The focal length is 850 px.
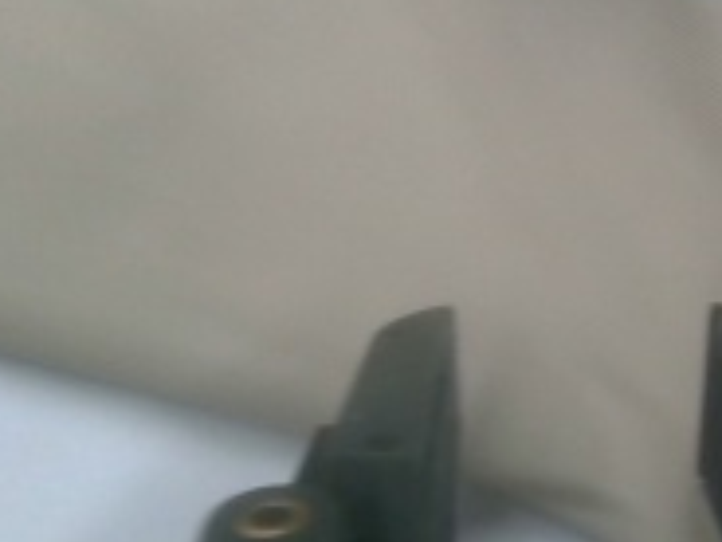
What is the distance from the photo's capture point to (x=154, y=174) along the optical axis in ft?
0.546

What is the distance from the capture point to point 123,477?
137 millimetres

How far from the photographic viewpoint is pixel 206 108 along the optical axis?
17.6cm

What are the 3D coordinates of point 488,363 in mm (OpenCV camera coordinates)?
(22, 16, 142)

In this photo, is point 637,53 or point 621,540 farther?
point 637,53

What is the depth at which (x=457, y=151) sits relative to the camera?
169mm

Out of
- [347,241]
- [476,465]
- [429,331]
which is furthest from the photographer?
[347,241]

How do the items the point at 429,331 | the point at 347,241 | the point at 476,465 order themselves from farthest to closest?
the point at 347,241 > the point at 476,465 > the point at 429,331

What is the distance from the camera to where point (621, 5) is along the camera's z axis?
0.183m

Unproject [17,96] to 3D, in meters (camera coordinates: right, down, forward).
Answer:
(-0.063, -0.032, 0.174)

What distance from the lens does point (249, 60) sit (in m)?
0.181

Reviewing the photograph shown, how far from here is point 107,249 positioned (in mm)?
153

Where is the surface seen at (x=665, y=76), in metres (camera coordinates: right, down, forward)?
(0.063, -0.041, 0.172)

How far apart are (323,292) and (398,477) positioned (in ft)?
0.270

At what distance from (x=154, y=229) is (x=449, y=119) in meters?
0.060

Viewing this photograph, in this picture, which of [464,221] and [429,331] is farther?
[464,221]

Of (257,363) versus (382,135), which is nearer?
(257,363)

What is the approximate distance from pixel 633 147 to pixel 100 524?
118 mm

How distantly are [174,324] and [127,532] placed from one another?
0.033 metres

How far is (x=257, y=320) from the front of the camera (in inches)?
5.78

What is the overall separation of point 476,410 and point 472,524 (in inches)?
0.76

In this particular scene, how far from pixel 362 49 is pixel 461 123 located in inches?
1.06

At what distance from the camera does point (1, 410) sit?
0.142 meters
